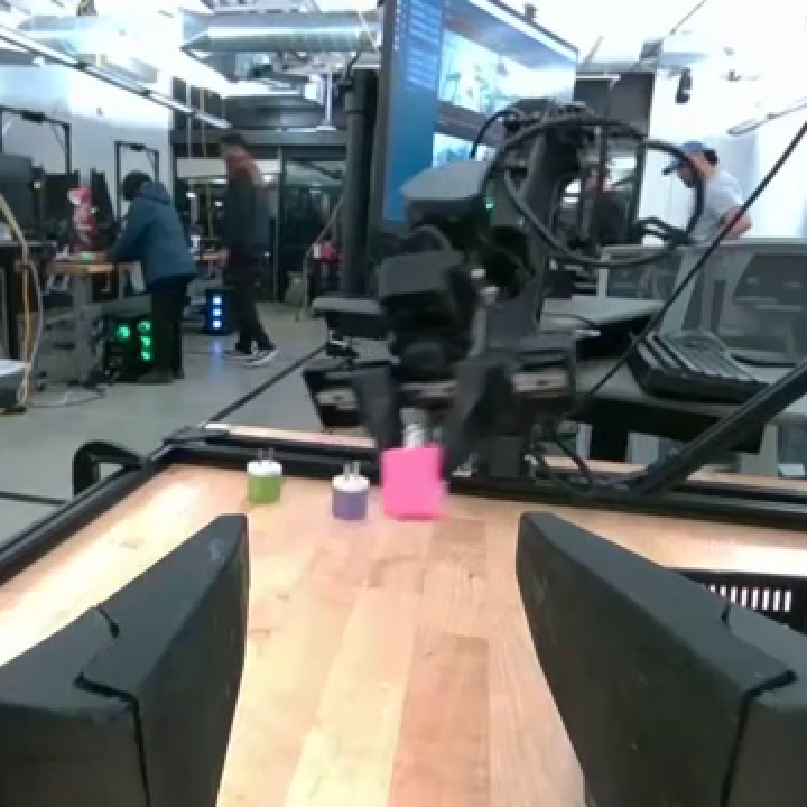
> 20 cm forward along the gripper axis — would that still leave it short of the red charger block? True or false?
True
> What's the left-right separation from the fingertips to the red charger block?
Right 4.7 cm
